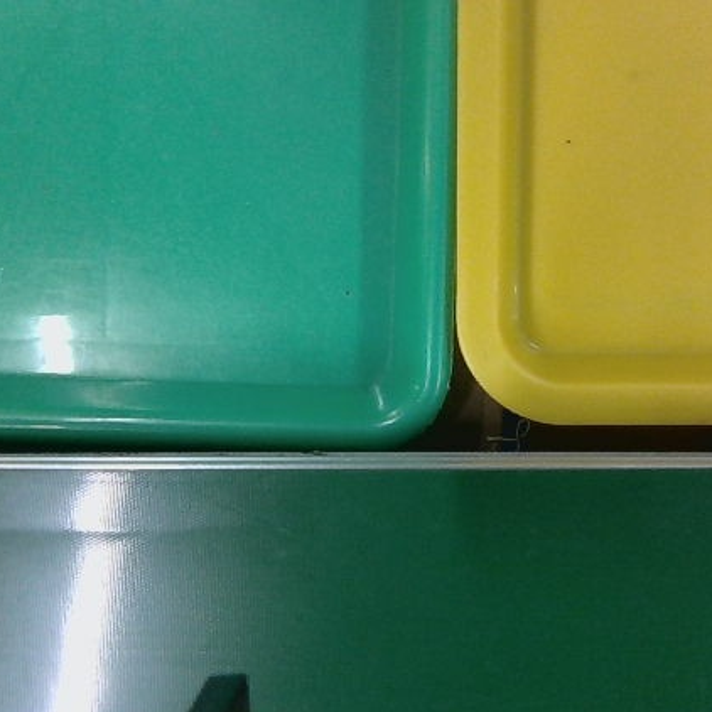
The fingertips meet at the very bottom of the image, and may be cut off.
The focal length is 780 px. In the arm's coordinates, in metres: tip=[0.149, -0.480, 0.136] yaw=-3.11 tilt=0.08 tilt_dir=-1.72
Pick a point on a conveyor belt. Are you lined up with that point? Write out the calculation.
Conveyor belt: pixel (424, 572)
Going straight down, the gripper lands at: (463, 593)
Gap right in the picture ≈ -0.011 m
Gap up in the picture ≈ 0.006 m
Picture right, in the arm's axes = (cos(yaw), sin(yaw)) = (cos(-3.11), sin(-3.11)) = (-1.000, -0.032)
Picture up, in the arm's axes = (-sin(yaw), cos(yaw)) = (0.032, -1.000)
Move = gap right * picture right + gap up * picture up = -0.011 * (-1.000, -0.032) + 0.006 * (0.032, -1.000) = (0.011, -0.006) m
Goal = tip + move = (0.149, -0.480) + (0.011, -0.006) = (0.160, -0.486) m
Length of the move = sqrt(0.011^2 + (-0.006)^2) = 0.013 m
Lined up (within 0.02 m)? 0.013 < 0.02, so yes
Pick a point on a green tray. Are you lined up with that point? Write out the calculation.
Green tray: pixel (154, 167)
Going straight down, the gripper lands at: (463, 593)
Gap right in the picture ≈ -0.106 m
Gap up in the picture ≈ 0.141 m
Picture right, in the arm's axes = (cos(yaw), sin(yaw)) = (cos(-3.11), sin(-3.11)) = (-1.000, -0.032)
Picture up, in the arm's axes = (-sin(yaw), cos(yaw)) = (0.032, -1.000)
Move = gap right * picture right + gap up * picture up = -0.106 * (-1.000, -0.032) + 0.141 * (0.032, -1.000) = (0.111, -0.138) m
Goal = tip + move = (0.149, -0.480) + (0.111, -0.138) = (0.260, -0.618) m
Length of the move = sqrt(0.111^2 + (-0.138)^2) = 0.177 m
Lined up (within 0.02 m)? 0.177 >= 0.02, so no
